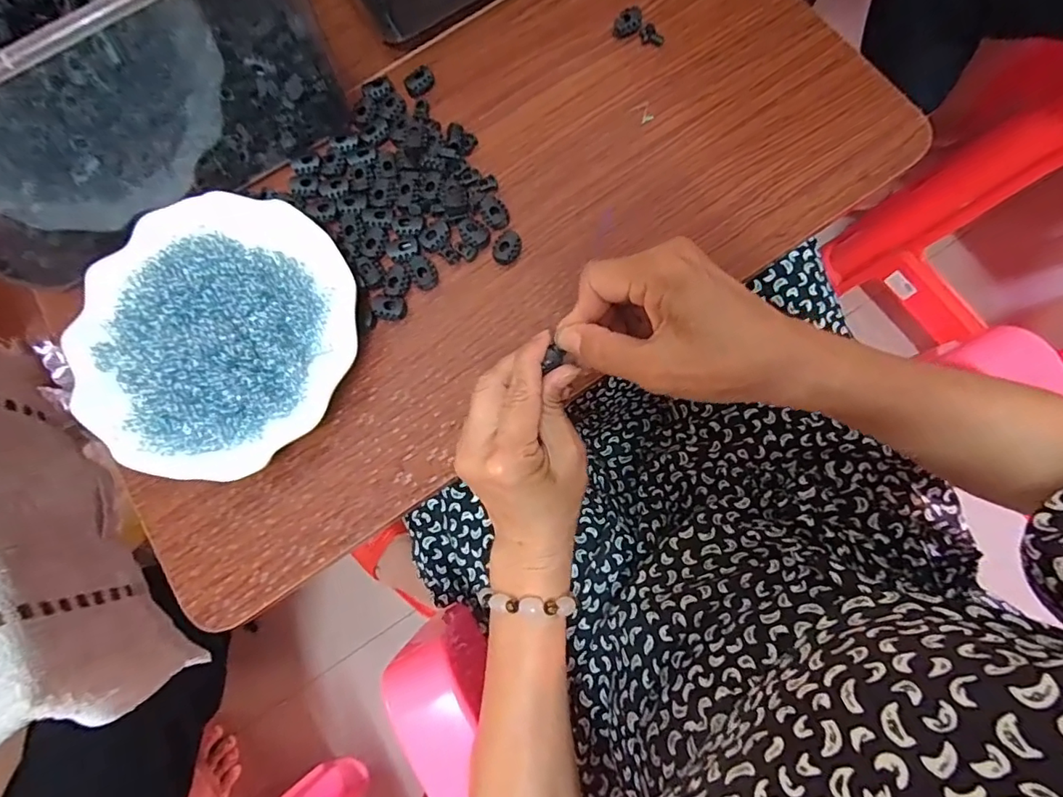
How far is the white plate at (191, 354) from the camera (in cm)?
32.7
